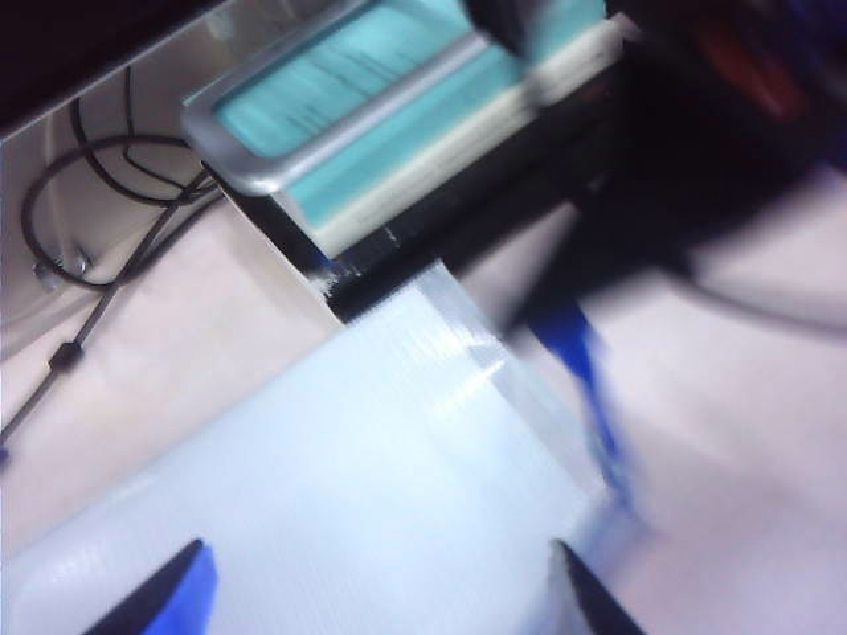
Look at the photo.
Q: Range to the bag at (357,478)? Give it in cm.
A: Approximately 32.5 centimeters.
Q: Gripper needs to go left or right to reach the bag at (357,478)?
A: Left.
